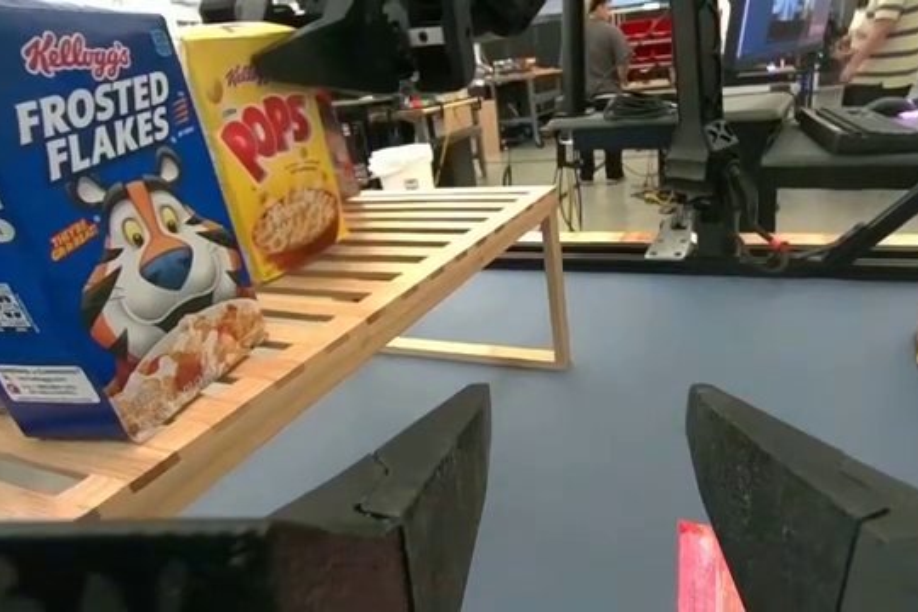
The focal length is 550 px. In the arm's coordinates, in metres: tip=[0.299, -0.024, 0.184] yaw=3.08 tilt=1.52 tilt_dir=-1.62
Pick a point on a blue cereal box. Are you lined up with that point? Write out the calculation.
Blue cereal box: at (130, 317)
Going straight down, the gripper lands: below the picture
Gap right in the picture: about -0.134 m
Gap up in the picture: about 0.055 m
Picture right, in the arm's axes = (cos(yaw), sin(yaw)) = (cos(3.08), sin(3.08)) = (-0.998, 0.062)
Picture up, in the arm's axes = (-sin(yaw), cos(yaw)) = (-0.062, -0.998)
Move = gap right * picture right + gap up * picture up = -0.134 * (-0.998, 0.062) + 0.055 * (-0.062, -0.998) = (0.130, -0.063) m
New position = tip + move = (0.299, -0.024) + (0.130, -0.063) = (0.429, -0.087) m
Distance to move = sqrt(0.130^2 + (-0.063)^2) = 0.144 m
Lined up (within 0.02 m)? 0.144 >= 0.02, so no
